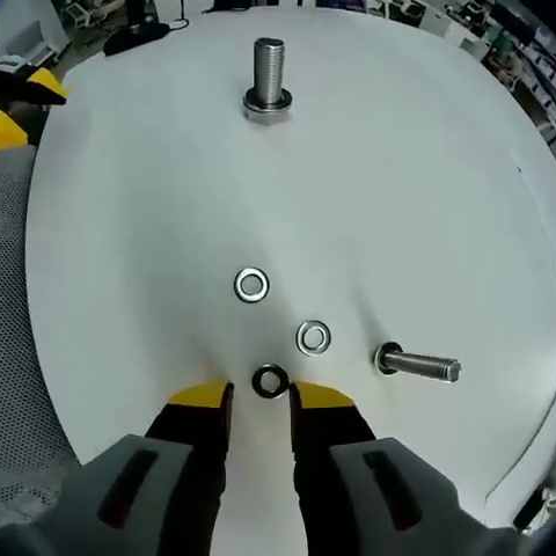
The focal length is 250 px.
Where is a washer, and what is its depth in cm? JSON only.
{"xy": [249, 272], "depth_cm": 13.7}
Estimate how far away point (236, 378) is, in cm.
12.5
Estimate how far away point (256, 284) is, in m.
0.135
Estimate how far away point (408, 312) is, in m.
0.130
